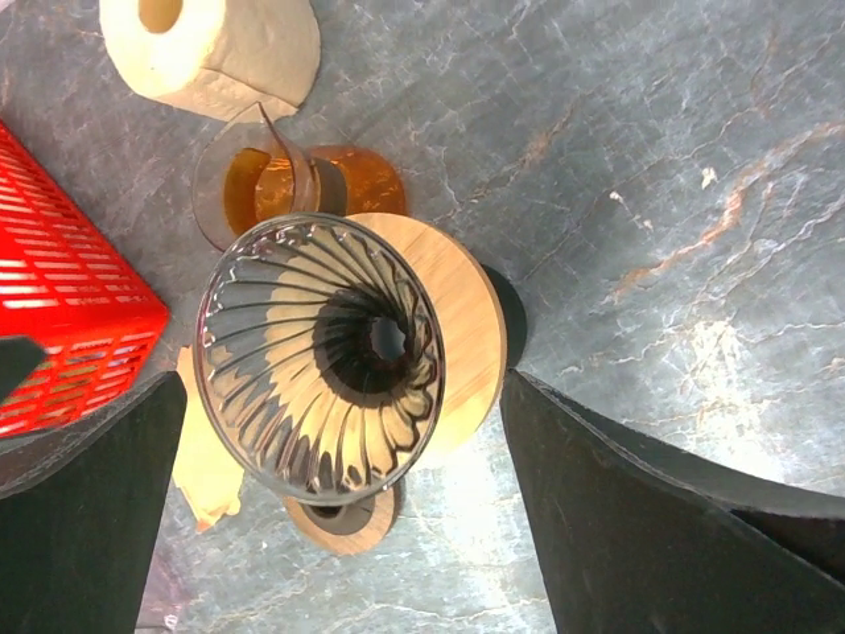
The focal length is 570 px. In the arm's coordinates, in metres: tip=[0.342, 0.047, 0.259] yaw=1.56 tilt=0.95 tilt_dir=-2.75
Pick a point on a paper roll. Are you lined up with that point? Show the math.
Paper roll: at (214, 46)
Spot straight below the gripper: (463, 348)
Offset right in the picture ≈ -0.161 m
Offset up in the picture ≈ 0.172 m
Picture right, in the arm's axes = (cos(yaw), sin(yaw)) = (cos(1.56), sin(1.56)) = (0.011, 1.000)
Picture up, in the arm's axes = (-sin(yaw), cos(yaw)) = (-1.000, 0.011)
Move = offset right × picture right + offset up × picture up = -0.161 × (0.011, 1.000) + 0.172 × (-1.000, 0.011) = (-0.174, -0.159) m
New position = tip + move = (0.342, 0.047) + (-0.174, -0.159) = (0.168, -0.112) m
Distance to move = √((-0.174)² + (-0.159)²) = 0.236 m
Lined up (within 0.02 m)? 0.236 ≥ 0.02, so no
